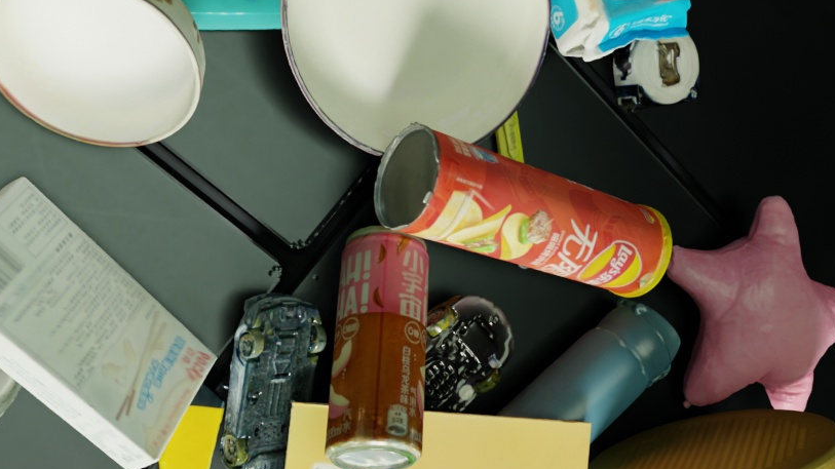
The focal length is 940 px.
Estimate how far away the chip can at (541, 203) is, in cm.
64.9
